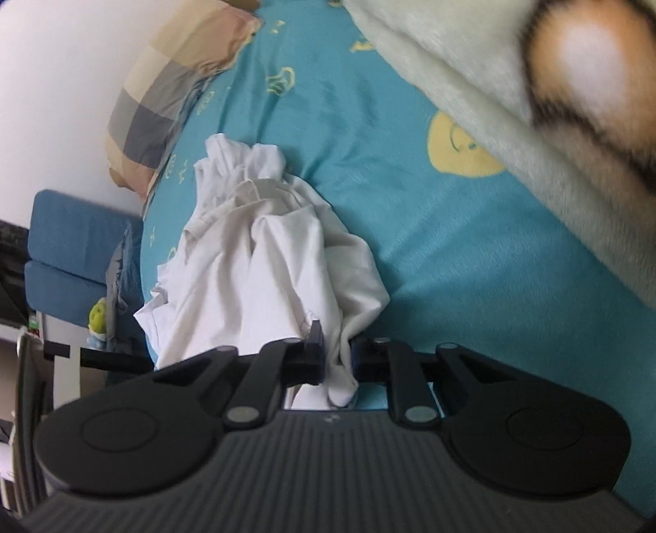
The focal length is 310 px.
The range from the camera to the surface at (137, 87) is 27.5in.
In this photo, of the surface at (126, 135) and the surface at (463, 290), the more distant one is the surface at (126, 135).
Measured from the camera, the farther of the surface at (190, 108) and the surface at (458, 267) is the surface at (190, 108).
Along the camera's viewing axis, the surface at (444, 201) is 7.1in out.
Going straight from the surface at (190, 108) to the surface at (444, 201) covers 32.5in.
